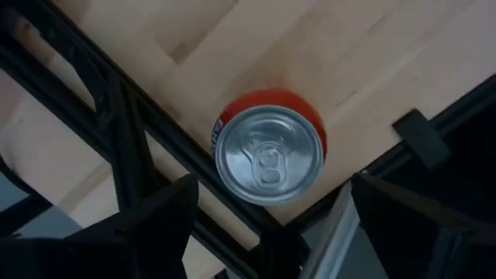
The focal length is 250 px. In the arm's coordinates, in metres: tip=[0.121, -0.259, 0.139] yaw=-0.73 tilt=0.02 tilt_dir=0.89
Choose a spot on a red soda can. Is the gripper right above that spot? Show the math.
Red soda can: at (269, 147)
Spot straight below the gripper: (269, 166)
Offset right in the picture ≈ 0.000 m
Offset up in the picture ≈ 0.009 m
Picture right, in the arm's axes = (cos(yaw), sin(yaw)) = (cos(-0.73), sin(-0.73)) = (0.745, -0.667)
Picture up, in the arm's axes = (-sin(yaw), cos(yaw)) = (0.667, 0.745)
Move = offset right × picture right + offset up × picture up = 0.000 × (0.745, -0.667) + 0.009 × (0.667, 0.745) = (0.006, 0.007) m
Target = tip + move = (0.121, -0.259) + (0.006, 0.007) = (0.127, -0.252) m
Distance to move = √(0.006² + 0.007²) = 0.009 m
Lined up (within 0.02 m)? 0.009 < 0.02, so yes
